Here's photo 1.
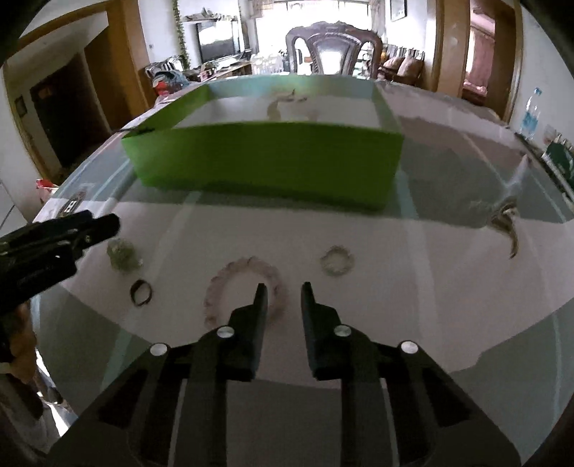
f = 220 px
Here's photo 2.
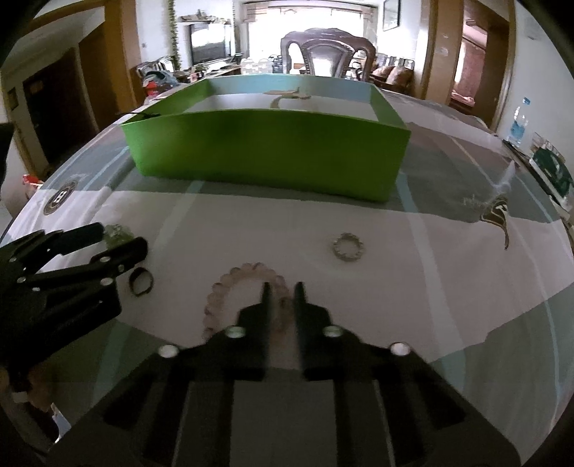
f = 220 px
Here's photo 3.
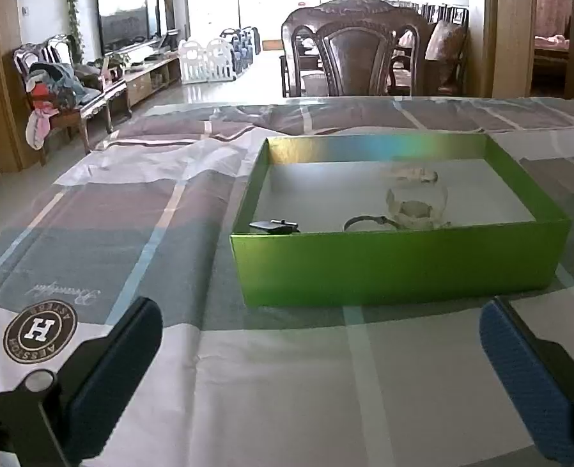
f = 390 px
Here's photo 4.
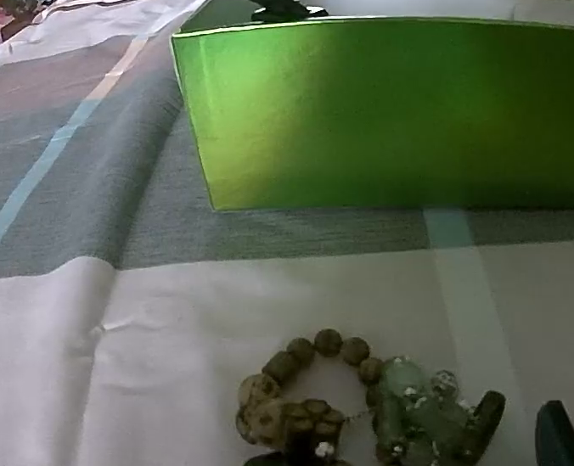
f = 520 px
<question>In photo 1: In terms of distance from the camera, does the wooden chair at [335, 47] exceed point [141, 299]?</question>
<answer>yes</answer>
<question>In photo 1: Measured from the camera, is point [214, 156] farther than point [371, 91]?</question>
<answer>no</answer>
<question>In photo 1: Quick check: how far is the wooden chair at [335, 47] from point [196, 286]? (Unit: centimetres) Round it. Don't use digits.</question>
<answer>one hundred nine centimetres</answer>
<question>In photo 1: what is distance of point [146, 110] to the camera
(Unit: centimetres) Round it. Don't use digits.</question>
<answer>two hundred thirty-nine centimetres</answer>
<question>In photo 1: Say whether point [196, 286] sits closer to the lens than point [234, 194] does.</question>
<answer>yes</answer>
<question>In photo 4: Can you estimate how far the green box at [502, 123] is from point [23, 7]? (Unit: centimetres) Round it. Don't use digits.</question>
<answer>three hundred thirteen centimetres</answer>
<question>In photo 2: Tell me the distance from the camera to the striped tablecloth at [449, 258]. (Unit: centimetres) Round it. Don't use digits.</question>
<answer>fifteen centimetres</answer>
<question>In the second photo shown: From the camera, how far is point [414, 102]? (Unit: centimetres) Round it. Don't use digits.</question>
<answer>fifty centimetres</answer>
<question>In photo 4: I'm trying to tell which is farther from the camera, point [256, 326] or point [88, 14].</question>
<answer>point [88, 14]</answer>
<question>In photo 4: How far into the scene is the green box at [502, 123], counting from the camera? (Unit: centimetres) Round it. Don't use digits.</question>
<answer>sixteen centimetres</answer>
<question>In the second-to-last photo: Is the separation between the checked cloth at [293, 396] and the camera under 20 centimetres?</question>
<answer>no</answer>
